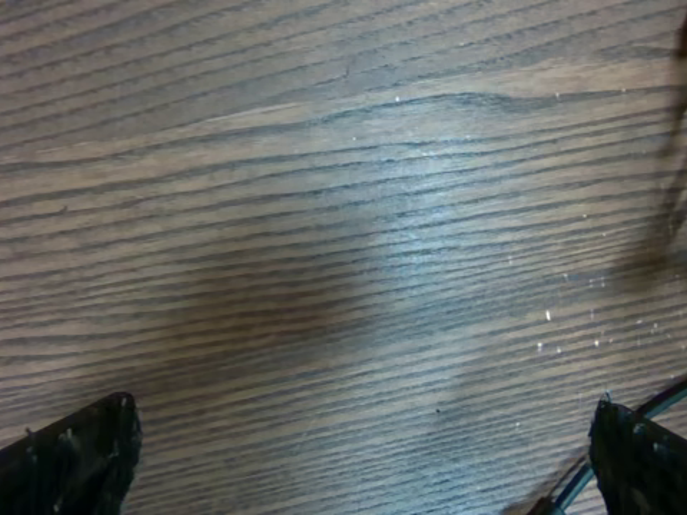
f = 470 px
the depth at the spot at pixel (420,484)?
A. 24 cm
B. 15 cm
B.
Farther one, the spot at pixel (95,479) or the spot at pixel (109,321)?
A. the spot at pixel (95,479)
B. the spot at pixel (109,321)
B.
Compute the depth of the spot at pixel (573,273) in camera coordinates.
A. 25 cm
B. 15 cm
B.
